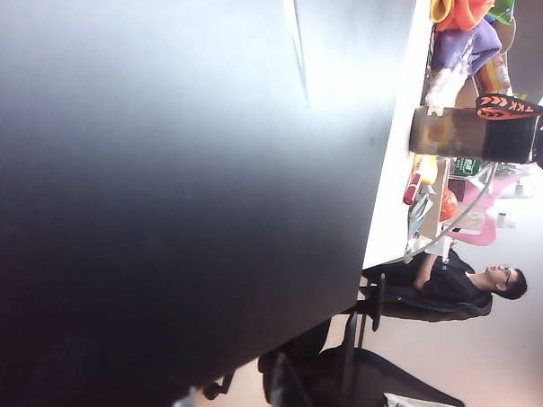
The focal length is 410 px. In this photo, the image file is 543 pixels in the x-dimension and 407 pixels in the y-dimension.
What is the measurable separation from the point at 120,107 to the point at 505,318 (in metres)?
3.578

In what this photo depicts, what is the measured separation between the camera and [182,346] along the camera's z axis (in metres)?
0.082

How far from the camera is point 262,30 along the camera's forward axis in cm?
9.3

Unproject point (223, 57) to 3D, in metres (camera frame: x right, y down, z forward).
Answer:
(-0.010, -0.029, 0.082)

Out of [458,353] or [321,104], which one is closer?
[321,104]

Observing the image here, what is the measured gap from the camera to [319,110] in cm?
13.4

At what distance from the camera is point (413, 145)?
0.618 metres

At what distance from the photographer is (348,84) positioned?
0.521ft

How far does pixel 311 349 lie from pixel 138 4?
5.051 feet

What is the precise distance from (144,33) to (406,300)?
3252mm

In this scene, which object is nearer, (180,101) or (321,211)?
(180,101)

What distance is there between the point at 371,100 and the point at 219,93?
0.440 ft

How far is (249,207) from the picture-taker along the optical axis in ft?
0.333

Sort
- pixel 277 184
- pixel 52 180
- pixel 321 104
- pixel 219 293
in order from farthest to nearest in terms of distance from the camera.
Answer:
pixel 321 104, pixel 277 184, pixel 219 293, pixel 52 180

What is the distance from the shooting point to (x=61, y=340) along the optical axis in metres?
0.056

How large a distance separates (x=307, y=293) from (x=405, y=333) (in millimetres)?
3597

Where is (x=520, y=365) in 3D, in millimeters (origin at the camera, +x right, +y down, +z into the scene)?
(1821, 1182, 2972)

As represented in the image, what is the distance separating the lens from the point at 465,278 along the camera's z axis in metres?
3.005

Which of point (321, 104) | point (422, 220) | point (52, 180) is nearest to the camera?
point (52, 180)

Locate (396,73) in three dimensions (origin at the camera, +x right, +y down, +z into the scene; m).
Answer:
(0.073, -0.076, 0.239)

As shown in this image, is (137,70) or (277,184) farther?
(277,184)

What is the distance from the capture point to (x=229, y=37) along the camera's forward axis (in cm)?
8.3

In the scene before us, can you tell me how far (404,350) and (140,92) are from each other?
3728 mm
